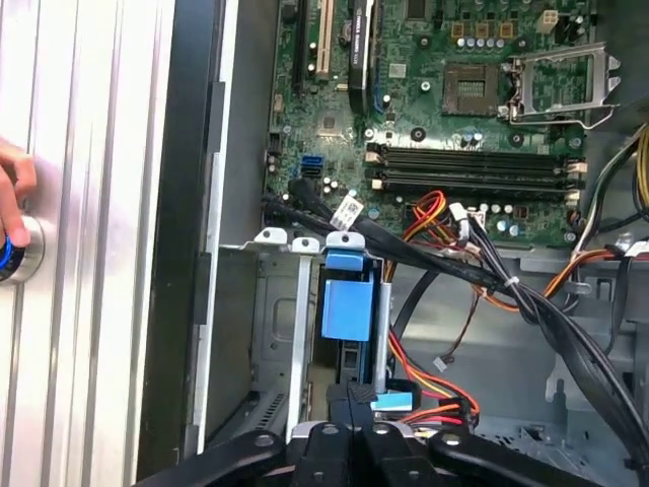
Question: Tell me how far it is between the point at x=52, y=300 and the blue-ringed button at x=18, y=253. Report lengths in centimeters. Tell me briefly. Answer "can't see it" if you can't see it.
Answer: Roughly 5.2 centimetres in a straight line.

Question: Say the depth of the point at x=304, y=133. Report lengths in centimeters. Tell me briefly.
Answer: Looks like 32.9 centimetres.

